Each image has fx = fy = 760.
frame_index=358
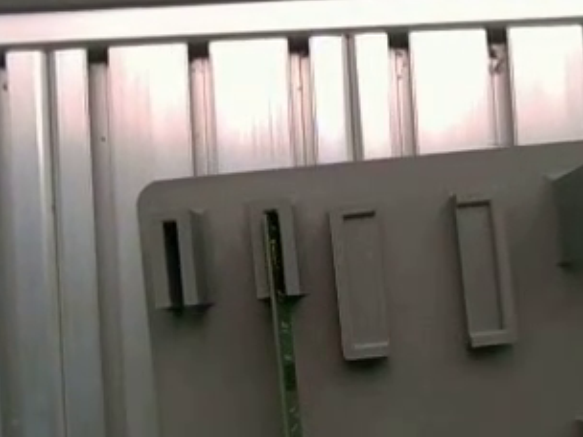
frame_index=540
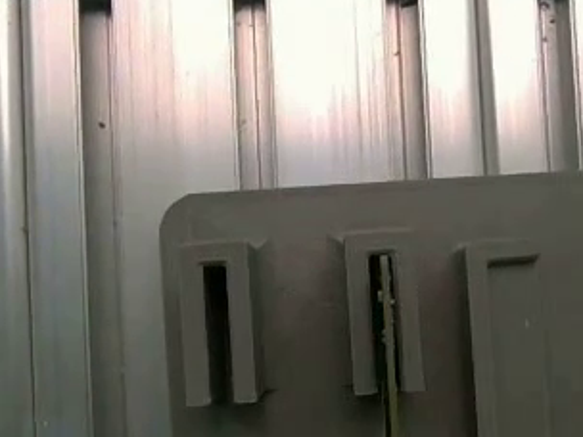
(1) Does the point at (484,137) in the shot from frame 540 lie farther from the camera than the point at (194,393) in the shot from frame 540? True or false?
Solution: True.
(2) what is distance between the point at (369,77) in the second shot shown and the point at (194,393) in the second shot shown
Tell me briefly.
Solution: About 9.3 cm, straight-line.
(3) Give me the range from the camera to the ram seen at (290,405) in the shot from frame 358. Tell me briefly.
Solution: Around 27.5 cm.
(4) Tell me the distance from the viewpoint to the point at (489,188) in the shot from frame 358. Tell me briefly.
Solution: Roughly 28.8 cm.
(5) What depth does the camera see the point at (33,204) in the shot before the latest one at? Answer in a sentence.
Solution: It's 30.7 cm away.
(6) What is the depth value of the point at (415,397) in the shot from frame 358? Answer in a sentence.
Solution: The point at (415,397) in the shot from frame 358 sits about 28.3 cm away.
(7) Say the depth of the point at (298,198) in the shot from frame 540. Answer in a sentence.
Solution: The depth is 18.8 cm.
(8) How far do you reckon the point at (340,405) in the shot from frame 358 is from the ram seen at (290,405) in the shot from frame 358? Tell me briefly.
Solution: Close to 2.1 cm.
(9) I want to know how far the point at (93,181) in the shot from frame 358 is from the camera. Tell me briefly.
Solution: Estimated at 30.8 cm.
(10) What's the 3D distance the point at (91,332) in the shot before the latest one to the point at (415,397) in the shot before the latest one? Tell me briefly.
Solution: About 12.8 cm apart.
